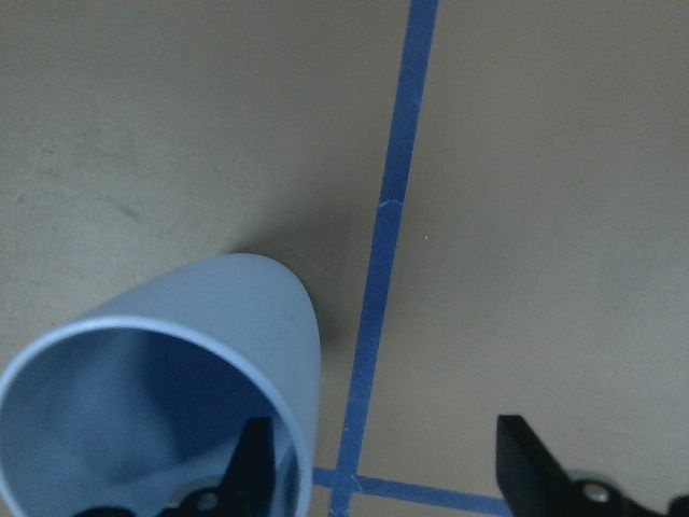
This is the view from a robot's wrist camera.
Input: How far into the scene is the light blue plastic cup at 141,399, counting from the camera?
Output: I'd say 17.1 cm.
